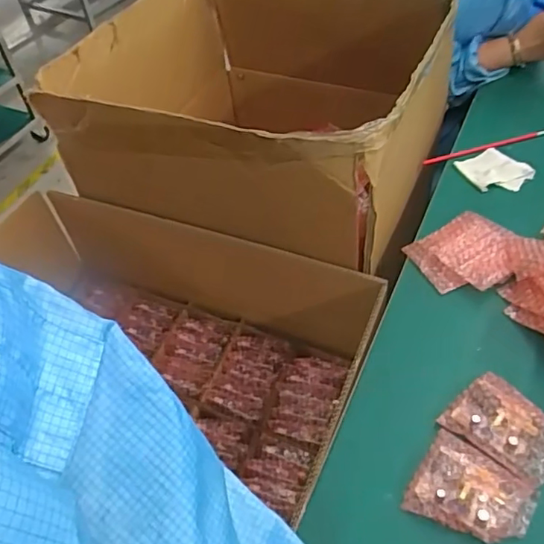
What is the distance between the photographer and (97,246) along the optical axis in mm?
1074

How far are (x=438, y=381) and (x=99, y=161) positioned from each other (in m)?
0.619

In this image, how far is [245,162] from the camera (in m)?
0.751

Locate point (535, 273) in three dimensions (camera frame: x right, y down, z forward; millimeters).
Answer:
(349, 1, 729)

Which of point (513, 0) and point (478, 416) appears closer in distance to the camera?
point (478, 416)

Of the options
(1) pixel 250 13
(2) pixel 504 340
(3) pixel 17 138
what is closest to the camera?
(2) pixel 504 340

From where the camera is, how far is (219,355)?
101.4cm

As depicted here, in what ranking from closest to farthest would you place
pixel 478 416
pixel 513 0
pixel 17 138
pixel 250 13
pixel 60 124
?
pixel 478 416, pixel 60 124, pixel 513 0, pixel 250 13, pixel 17 138

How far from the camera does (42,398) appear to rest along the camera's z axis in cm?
32.9

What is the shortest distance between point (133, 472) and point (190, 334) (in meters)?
0.681

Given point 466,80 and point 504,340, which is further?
point 466,80

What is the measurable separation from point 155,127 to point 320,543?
1.881ft

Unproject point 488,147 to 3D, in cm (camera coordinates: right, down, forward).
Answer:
(38.0, -21.8, 96.1)

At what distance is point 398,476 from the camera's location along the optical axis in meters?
0.637

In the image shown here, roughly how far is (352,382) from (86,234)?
618mm

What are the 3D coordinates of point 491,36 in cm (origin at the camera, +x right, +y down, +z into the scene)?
(44.1, -47.2, 109.6)

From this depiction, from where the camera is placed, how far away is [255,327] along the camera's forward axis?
104.3 centimetres

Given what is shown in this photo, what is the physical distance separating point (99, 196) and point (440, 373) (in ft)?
2.108

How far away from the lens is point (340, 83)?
49.88 inches

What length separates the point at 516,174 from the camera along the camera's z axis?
905 millimetres

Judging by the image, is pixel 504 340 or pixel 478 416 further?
pixel 504 340

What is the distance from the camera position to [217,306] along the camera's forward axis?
1080 millimetres

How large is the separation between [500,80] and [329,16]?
1.221 feet
